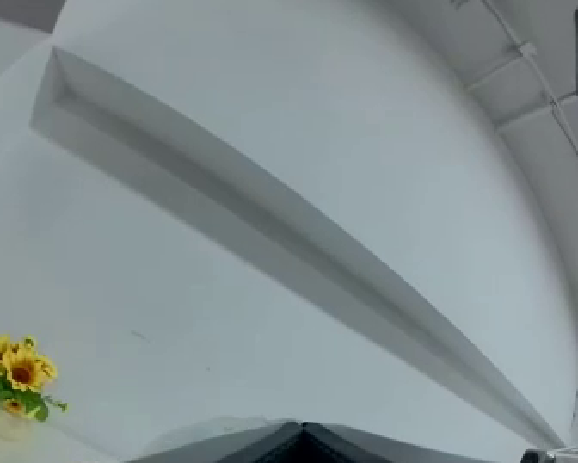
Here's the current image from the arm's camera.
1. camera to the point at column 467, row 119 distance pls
~49.6 inches.
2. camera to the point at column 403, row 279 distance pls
~25.5 inches.
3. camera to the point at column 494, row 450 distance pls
~32.3 inches.
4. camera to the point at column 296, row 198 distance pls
~23.7 inches.
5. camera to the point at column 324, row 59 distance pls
~32.2 inches.
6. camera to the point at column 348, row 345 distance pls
~26.9 inches.
